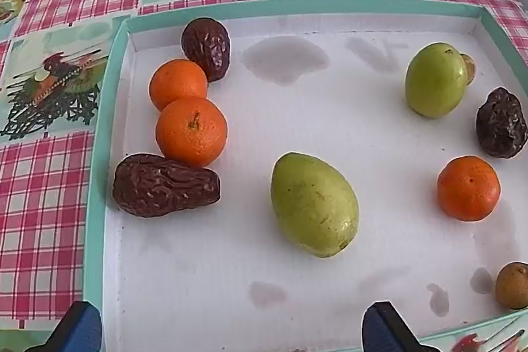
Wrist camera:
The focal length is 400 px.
**Question:** In the image, should the orange located at x=192, y=128 move up or down to reach the white tray located at x=199, y=287?
**Answer:** down

**Question:** Where is the oval green fruit located at x=312, y=198 relative to the white tray located at x=199, y=287 in the image, left or right?
**Answer:** right

**Question:** In the photo, is the oval green fruit located at x=312, y=198 further right or further left than the orange located at x=192, y=128?
**Answer:** right

